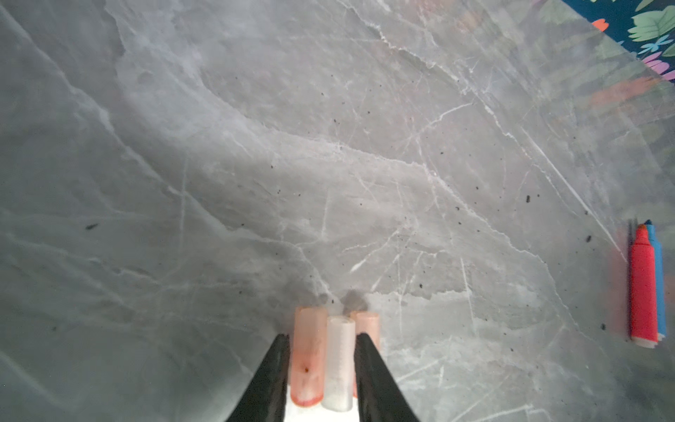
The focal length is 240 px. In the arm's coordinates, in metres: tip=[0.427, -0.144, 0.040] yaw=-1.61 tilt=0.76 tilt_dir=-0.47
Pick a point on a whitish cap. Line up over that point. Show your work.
Whitish cap: at (339, 361)
Where the gripper would land: (311, 341)
Error right in the image: about 0.014 m
Error up in the image: about -0.009 m
Image right, in the arm's axes = (cos(yaw), sin(yaw)) = (cos(-1.61), sin(-1.61)) = (-0.039, -0.999)
Image up, in the arm's axes = (-sin(yaw), cos(yaw)) = (0.999, -0.039)
Move = error right * image right + error up * image up = 0.014 * (-0.039, -0.999) + (-0.009) * (0.999, -0.039) = (-0.010, -0.014) m
New position = tip + move = (0.427, -0.144) + (-0.010, -0.014) = (0.417, -0.158) m
Distance to move = sqrt((-0.010)^2 + (-0.014)^2) = 0.017 m
Already lined up (within 0.02 m)? 0.017 < 0.02, so yes
